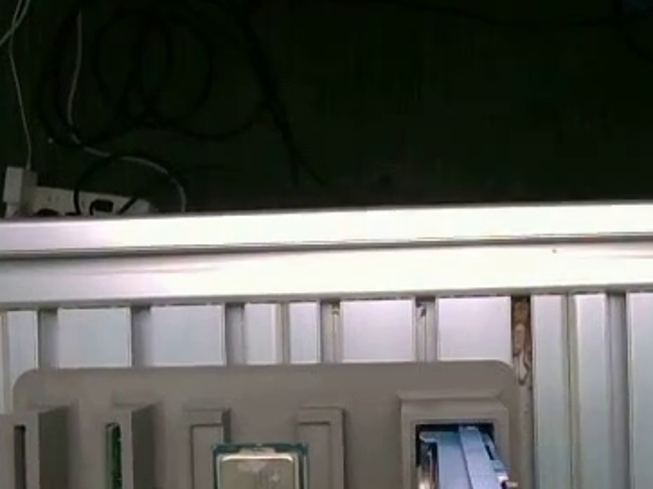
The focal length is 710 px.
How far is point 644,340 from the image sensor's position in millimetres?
282

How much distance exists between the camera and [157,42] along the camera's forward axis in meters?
1.222

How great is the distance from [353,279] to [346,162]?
0.869 m

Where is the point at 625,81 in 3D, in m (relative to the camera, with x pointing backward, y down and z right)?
(-1.113, -0.263, 0.478)

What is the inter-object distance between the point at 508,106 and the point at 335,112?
27.6 centimetres

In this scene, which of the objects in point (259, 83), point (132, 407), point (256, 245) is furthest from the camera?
point (259, 83)

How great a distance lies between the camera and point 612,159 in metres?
1.105

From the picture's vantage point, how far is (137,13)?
1232mm

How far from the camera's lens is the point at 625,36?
111.9 cm

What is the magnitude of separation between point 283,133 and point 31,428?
36.62 inches

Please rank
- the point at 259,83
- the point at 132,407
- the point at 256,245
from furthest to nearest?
1. the point at 259,83
2. the point at 256,245
3. the point at 132,407

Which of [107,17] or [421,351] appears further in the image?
[107,17]

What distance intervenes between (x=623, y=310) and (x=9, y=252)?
0.260 m

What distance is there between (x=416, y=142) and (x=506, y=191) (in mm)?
163

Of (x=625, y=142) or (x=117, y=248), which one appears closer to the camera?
(x=117, y=248)

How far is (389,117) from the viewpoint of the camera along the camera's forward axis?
1.156 m

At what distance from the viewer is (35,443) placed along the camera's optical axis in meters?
0.280

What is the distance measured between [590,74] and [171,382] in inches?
39.83

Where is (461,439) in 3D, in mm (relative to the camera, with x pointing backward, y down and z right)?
(-227, 64, 44)

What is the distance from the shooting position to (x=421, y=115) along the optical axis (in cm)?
114.9

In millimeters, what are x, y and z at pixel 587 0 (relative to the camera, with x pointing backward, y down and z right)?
(-1131, -392, 418)

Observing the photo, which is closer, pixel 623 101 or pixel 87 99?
pixel 623 101

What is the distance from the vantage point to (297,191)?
3.819ft
